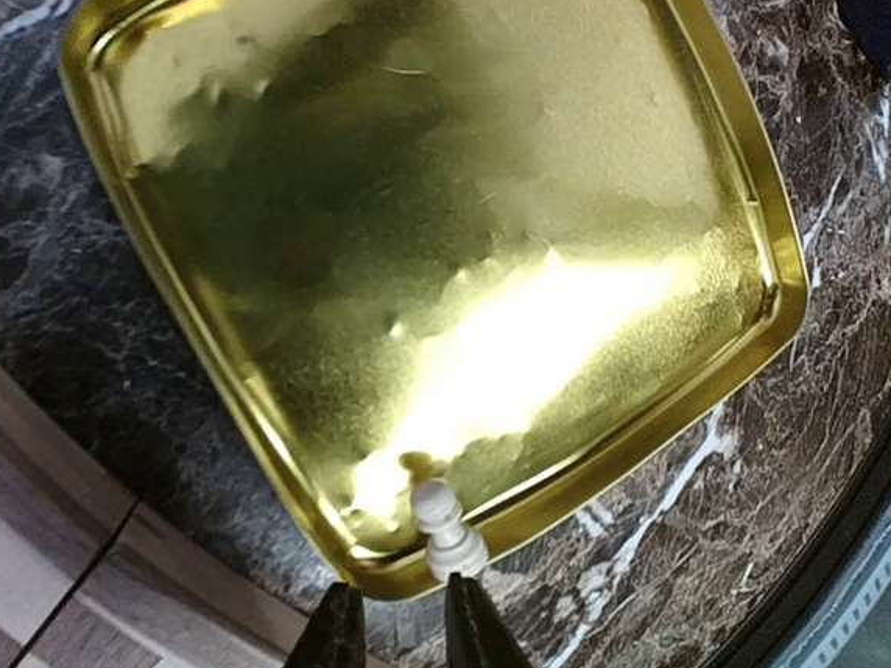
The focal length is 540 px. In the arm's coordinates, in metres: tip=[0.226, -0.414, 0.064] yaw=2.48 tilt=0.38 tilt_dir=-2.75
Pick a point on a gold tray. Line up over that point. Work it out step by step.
Gold tray: at (449, 200)
Spot straight below the gripper: (371, 506)
Error right in the image ≈ 0.021 m
Error up in the image ≈ 0.079 m
Image right, in the arm's axes = (cos(yaw), sin(yaw)) = (cos(2.48), sin(2.48)) = (-0.789, 0.614)
Image up, in the arm's axes = (-sin(yaw), cos(yaw)) = (-0.614, -0.789)
Move = error right × image right + error up × image up = 0.021 × (-0.789, 0.614) + 0.079 × (-0.614, -0.789) = (-0.065, -0.049) m
New position = tip + move = (0.226, -0.414) + (-0.065, -0.049) = (0.161, -0.463) m
Length of the move = √((-0.065)² + (-0.049)²) = 0.081 m
Lined up before moving (within 0.02 m)? 0.081 ≥ 0.02, so no
